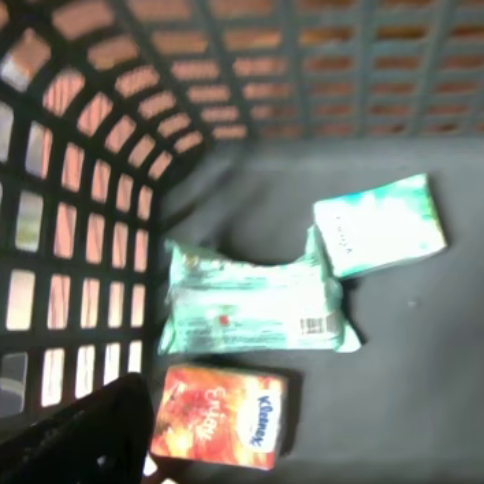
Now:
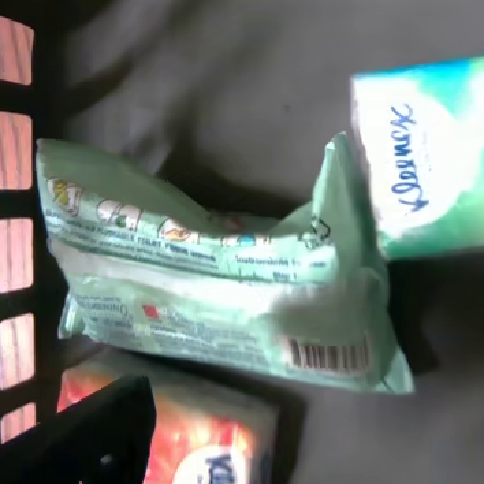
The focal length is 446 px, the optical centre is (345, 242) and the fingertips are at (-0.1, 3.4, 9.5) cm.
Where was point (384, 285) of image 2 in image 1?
[339, 288]
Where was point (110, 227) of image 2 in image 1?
[213, 273]
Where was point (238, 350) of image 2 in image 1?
[271, 333]
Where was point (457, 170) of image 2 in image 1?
[363, 234]
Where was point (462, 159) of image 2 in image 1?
[365, 230]
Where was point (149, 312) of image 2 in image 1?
[223, 321]
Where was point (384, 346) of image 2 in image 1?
[342, 318]
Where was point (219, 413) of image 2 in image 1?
[261, 374]
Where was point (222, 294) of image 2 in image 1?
[267, 298]
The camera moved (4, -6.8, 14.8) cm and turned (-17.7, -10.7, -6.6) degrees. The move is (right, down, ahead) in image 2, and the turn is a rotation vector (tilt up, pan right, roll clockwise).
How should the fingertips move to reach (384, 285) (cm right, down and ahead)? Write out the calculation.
In image 1: (339, 288)
Lens distortion: small
Corrected for the turn = (339, 288) rotated by (17.7, 10.7, 6.6) degrees = (427, 152)
Shift in y = 152 - 285 = -133 px
Pixels from centre = 152 - 242 = -90 px
Depth = (focal length × move down - pixels from centre × move ahead) / shift = (446 × (-6.8) - (-90) × 14.8) / (-133) = (-3032.8 - (-1332)) / (-133) = -1700.8 / (-133) = 12.8 cm
Right of the camera = (x - centre x) × depth / focal length = (384 - 345) × 12.8 / 446 = 1.1 cm
Down from the camera = (y - centre y) × depth / focal length = (285 - 242) × 12.8 / 446 = 1.2 cm
From the fingertips = (right, down, depth) - fingertips = (1.1, 1.2, 12.8) - (-0.1, 3.4, 9.5) = (1.2, -2.2, 3.3) cm
Would closing now pinch that exact spot? no
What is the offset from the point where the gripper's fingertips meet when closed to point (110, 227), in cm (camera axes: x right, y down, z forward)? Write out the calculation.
In image 1: (213, 273)
Lens distortion: small
Corrected for the turn = (213, 273) rotated by (17.7, 10.7, 6.6) degrees = (303, 124)
Shift in x = 303 - 110 = 193 px
Pixels from centre = 303 - 345 = -42 px
Depth = (focal length × move right - pixels from centre × move ahead) / shift = (446 × 4 - (-42) × 14.8) / 193 = (1784 - (-621.6)) / 193 = 2405.6 / 193 = 12.5 cm
Right of the camera = (x - centre x) × depth / focal length = (110 - 345) × 12.5 / 446 = -6.6 cm
Down from the camera = (y - centre y) × depth / focal length = (227 - 242) × 12.5 / 446 = -0.4 cm
From the fingertips = (right, down, depth) - fingertips = (-6.6, -0.4, 12.5) - (-0.1, 3.4, 9.5) = (-6.5, -3.8, 3.0) cm
Would closing now pinch that exact spot? no
